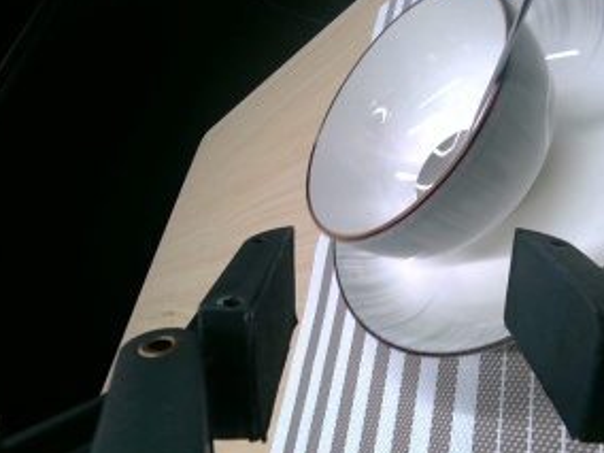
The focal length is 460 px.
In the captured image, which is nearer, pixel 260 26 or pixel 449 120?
pixel 449 120

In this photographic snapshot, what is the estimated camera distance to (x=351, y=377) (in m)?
0.25

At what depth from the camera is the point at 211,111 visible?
1567 mm

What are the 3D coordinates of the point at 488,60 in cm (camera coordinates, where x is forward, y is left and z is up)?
(19.2, -8.0, 7.2)

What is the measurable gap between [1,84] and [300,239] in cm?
116.0

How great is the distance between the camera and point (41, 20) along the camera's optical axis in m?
1.29

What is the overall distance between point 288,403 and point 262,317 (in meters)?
0.24

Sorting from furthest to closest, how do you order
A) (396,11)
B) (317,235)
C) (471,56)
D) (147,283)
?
(147,283) → (396,11) → (317,235) → (471,56)

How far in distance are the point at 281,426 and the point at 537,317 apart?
9.49 inches

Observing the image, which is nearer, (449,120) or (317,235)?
(449,120)

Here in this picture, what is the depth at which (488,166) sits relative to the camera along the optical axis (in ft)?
0.47

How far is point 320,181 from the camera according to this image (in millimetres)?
222

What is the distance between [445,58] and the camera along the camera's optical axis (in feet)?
0.68

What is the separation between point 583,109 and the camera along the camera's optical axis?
0.600 ft

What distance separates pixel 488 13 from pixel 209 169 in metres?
0.58

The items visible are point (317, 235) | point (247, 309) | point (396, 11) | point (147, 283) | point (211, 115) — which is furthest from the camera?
point (211, 115)

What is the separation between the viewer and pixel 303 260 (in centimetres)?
35.4

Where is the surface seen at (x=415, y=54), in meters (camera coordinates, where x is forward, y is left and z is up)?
(0.213, -0.054, 0.081)

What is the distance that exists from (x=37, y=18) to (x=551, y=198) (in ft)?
4.77

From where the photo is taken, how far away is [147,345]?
7.2cm

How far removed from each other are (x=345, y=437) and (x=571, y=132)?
0.18 metres

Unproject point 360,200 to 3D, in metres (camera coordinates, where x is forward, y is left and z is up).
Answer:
(0.221, -0.028, 0.012)

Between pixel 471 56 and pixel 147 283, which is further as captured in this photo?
pixel 147 283
